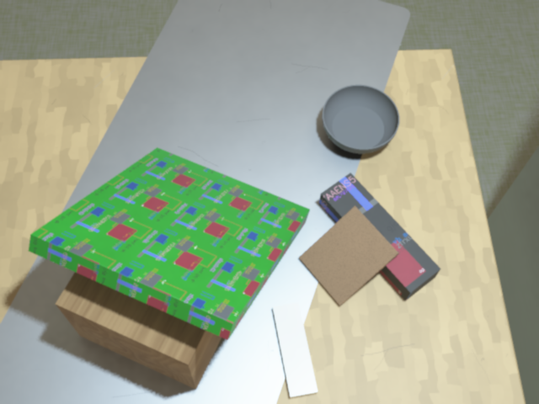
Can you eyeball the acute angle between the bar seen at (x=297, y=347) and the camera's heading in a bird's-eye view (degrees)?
13

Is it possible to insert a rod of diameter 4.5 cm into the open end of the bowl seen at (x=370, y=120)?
yes

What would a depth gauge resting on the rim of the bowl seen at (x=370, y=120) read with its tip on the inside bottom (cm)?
2.2

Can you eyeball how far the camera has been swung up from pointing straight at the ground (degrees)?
27

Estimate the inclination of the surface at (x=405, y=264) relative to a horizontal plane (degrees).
0

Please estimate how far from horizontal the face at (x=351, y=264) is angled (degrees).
24

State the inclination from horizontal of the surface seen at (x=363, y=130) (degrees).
0

